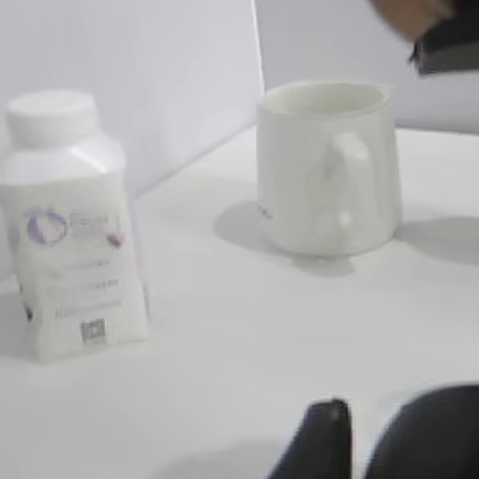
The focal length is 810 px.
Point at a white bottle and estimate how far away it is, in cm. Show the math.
Location: (71, 223)
Edges: (47, 90), (90, 346)
Span in the image = sqrt((90 - 47)**2 + (346 - 90)**2) = 260 px
Real span ~ 12.5 cm
Distance from the camera = focal length * real span / span in the image = 810 * 12.5 / 260 = 38.9 cm
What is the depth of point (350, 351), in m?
0.397
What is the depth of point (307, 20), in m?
0.734
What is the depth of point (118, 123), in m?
0.574
